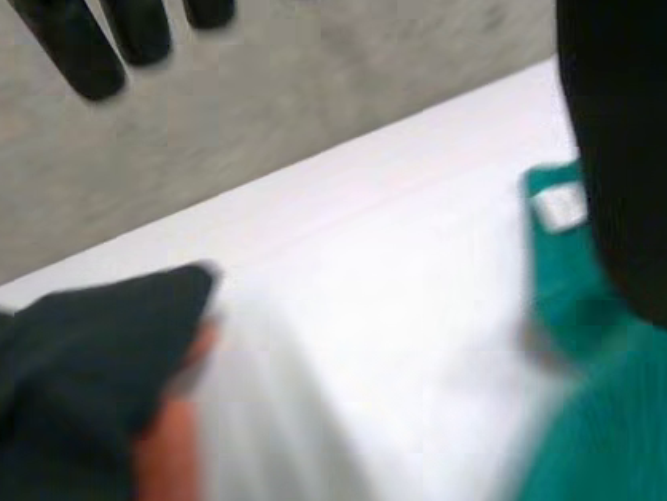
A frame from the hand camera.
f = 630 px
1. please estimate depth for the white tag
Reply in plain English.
Depth: 16.8 inches.
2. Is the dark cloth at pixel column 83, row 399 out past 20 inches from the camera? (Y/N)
N
